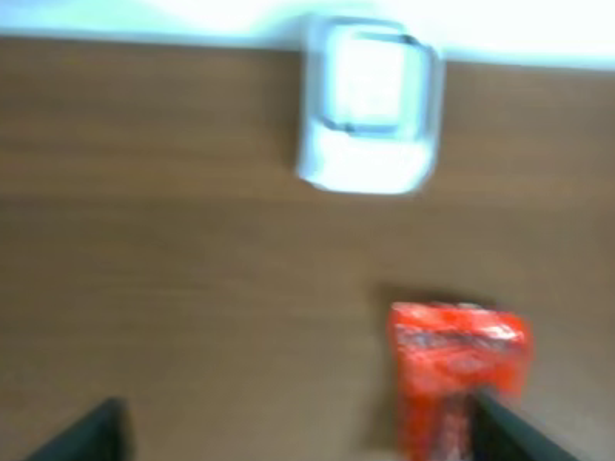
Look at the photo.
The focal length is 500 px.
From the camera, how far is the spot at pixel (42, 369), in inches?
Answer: 15.5
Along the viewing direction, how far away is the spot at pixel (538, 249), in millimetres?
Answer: 470
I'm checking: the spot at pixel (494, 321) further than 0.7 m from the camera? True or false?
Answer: false
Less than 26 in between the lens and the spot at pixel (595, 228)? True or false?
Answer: true
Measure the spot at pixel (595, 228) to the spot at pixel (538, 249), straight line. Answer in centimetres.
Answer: 6.5
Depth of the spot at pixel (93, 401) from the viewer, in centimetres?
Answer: 39.3
